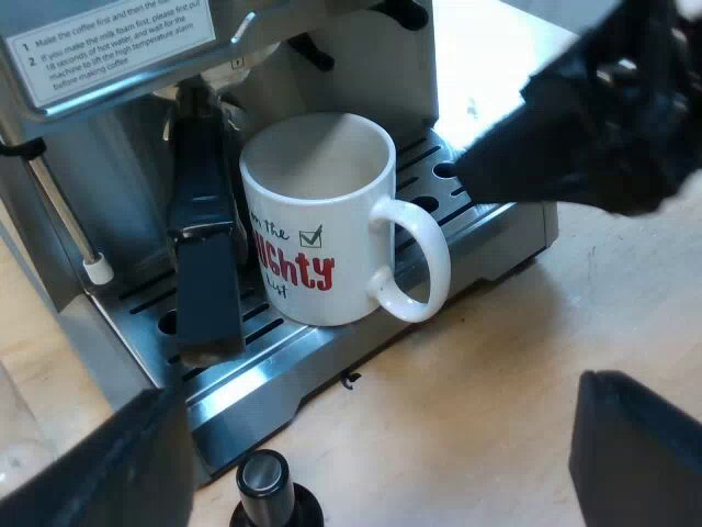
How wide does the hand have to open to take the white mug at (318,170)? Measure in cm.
Just about 9.0cm.
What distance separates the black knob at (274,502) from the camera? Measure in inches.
The camera is 12.1in from the black knob at (274,502).
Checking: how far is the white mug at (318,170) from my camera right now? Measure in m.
The white mug at (318,170) sits about 0.387m away.
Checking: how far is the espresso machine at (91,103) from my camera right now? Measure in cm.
Roughly 22.9cm.
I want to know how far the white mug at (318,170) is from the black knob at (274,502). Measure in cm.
The distance is about 18.5cm.
